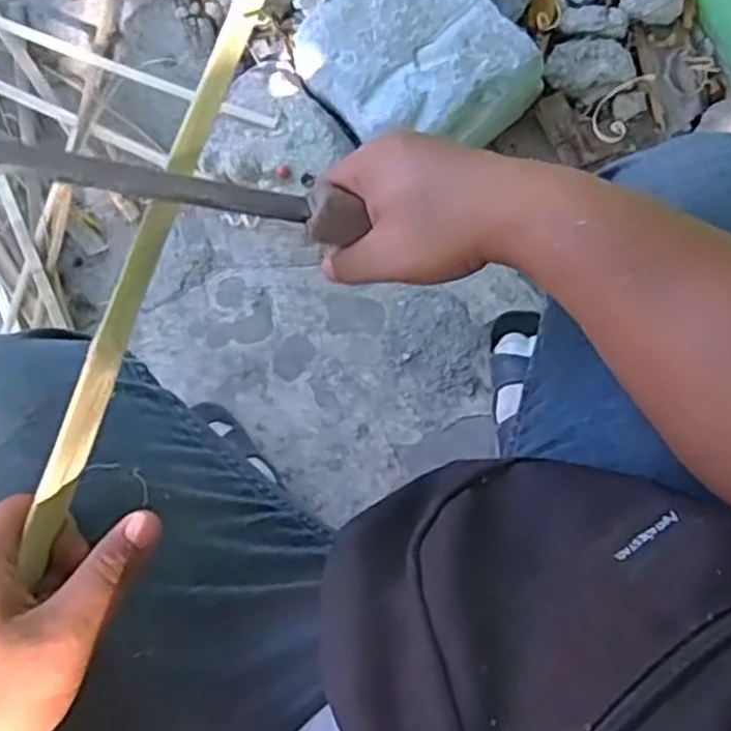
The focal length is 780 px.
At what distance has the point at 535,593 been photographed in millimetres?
304

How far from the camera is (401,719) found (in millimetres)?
262

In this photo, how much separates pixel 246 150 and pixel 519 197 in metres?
0.52

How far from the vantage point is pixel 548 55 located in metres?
0.82

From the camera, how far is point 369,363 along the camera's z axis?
808mm

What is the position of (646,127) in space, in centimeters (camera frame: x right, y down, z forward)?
(30.8, -25.9, 80.6)

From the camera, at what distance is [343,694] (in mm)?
278

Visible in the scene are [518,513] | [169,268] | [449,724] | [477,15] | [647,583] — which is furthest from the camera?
[169,268]

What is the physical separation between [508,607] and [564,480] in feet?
0.29

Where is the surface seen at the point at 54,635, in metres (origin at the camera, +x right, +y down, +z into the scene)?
(-0.118, 0.101, 0.323)

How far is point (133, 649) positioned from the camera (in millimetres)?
379

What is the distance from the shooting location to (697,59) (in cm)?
78.8

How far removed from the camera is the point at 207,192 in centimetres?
37.7

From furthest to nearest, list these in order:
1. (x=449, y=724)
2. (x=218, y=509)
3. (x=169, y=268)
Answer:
(x=169, y=268), (x=218, y=509), (x=449, y=724)

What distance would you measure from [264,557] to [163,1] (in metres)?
0.74

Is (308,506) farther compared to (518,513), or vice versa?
(308,506)

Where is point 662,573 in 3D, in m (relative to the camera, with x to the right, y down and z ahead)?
(0.115, 0.079, 0.307)

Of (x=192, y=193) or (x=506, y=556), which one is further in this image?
(x=192, y=193)

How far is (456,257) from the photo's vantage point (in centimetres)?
37.3

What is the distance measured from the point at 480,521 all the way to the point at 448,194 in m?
0.15

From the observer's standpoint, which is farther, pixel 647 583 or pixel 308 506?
pixel 308 506

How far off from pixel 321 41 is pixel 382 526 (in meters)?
0.60

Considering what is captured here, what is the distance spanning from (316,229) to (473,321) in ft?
1.45
